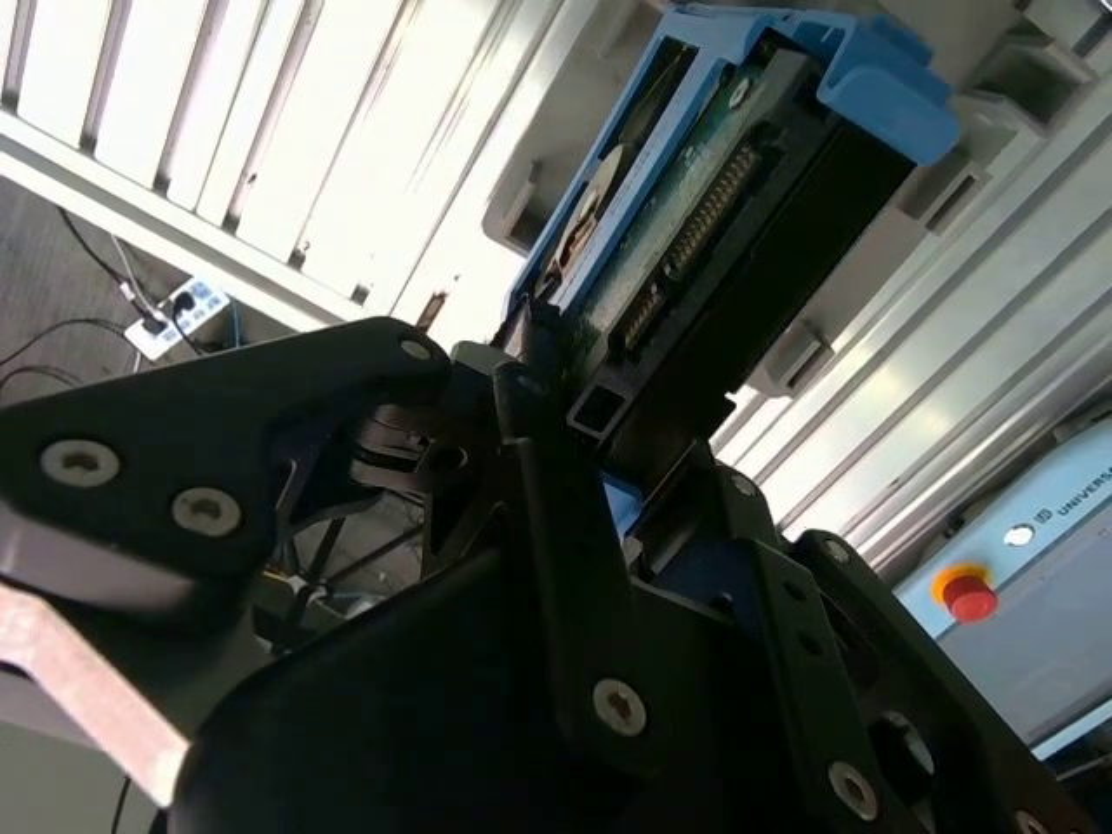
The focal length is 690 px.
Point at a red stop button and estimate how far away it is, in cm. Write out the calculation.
Position in the image: (970, 600)
Edges: (956, 578), (984, 620)
Span in the image = √((984 − 956)² + (620 − 578)²) = 50 px
True span ≈ 3.1 cm
Depth = focal length × true span / span in the image = 690 × 3.1 / 50 = 42.8 cm
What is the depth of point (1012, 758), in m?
0.09
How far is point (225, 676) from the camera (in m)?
0.06
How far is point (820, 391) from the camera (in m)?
0.43
